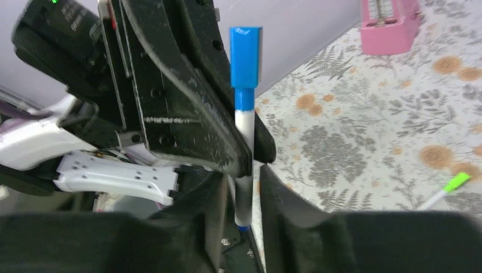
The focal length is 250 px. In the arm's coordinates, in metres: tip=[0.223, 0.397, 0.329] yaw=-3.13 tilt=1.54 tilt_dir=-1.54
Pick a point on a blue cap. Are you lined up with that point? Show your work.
Blue cap: pixel (245, 35)
Spot straight below the gripper: (241, 169)
Error right in the image: about 0.045 m
Error up in the image: about 0.013 m
Image right, in the arm's axes = (cos(yaw), sin(yaw)) = (cos(-3.13), sin(-3.13)) = (-1.000, -0.012)
Image up, in the arm's axes = (-sin(yaw), cos(yaw)) = (0.012, -1.000)
Move = error right * image right + error up * image up = 0.045 * (-1.000, -0.012) + 0.013 * (0.012, -1.000) = (-0.045, -0.014) m
Target = tip + move = (0.223, 0.397) + (-0.045, -0.014) = (0.178, 0.383) m
Length of the move = sqrt((-0.045)^2 + (-0.014)^2) = 0.047 m
Lined up (within 0.02 m)? 0.047 >= 0.02, so no
